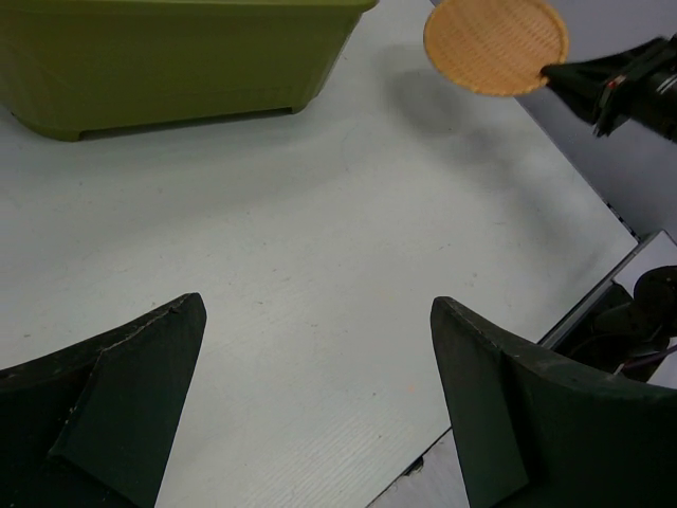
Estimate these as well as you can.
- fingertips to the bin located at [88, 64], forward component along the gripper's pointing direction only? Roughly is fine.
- Around 23 centimetres to go.
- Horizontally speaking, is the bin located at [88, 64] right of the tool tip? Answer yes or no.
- no
